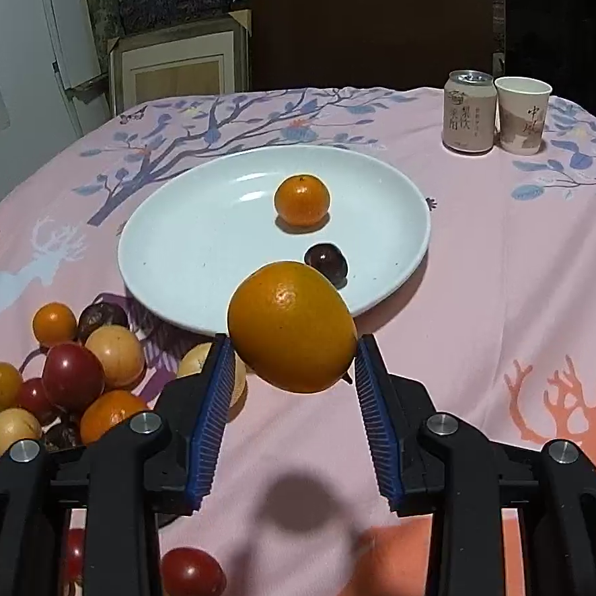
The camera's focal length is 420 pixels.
(1) For the slowest grab of the white plate @ (192, 247), should the gripper parked at the right or left edge of the picture be used?
Solution: Right.
(2) Moving the white plate @ (192, 247) away from the photo's centre by pushing: which side is the pusher on, right or left?
Solution: Right.
